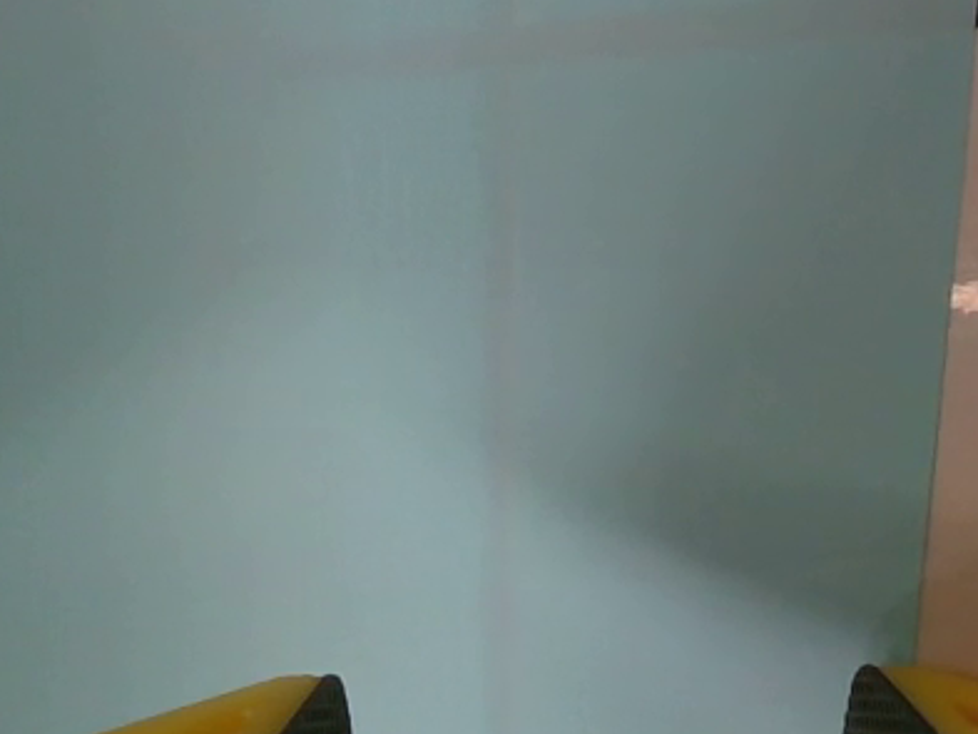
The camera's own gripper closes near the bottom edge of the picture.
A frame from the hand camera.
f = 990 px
Is the paper at <409, 250> left or right of the robot hand?
[A] right
[B] left
B
Teleop check — nudging the hand 10cm forward, would it still be short of the paper at <409, 250>?
[A] No
[B] Yes
A
Up or down in my own frame, to aim at the paper at <409, 250>?
[A] down
[B] up
B
